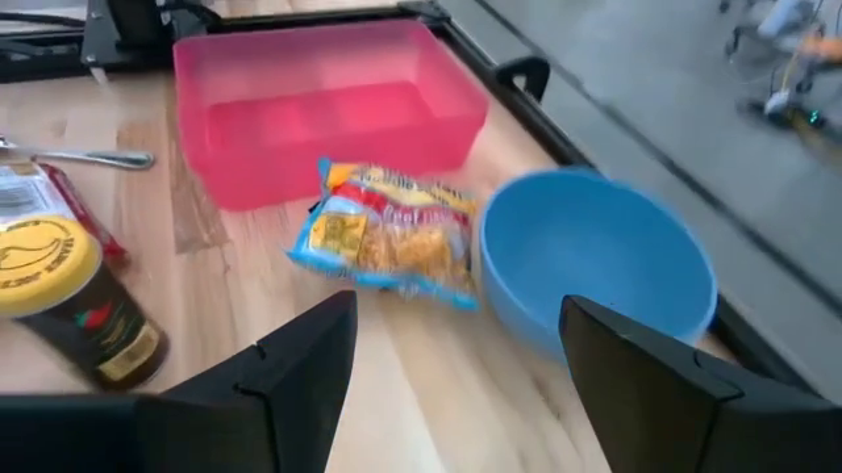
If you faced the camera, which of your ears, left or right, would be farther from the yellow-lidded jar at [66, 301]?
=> Left
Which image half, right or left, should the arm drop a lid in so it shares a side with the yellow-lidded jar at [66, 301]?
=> Left
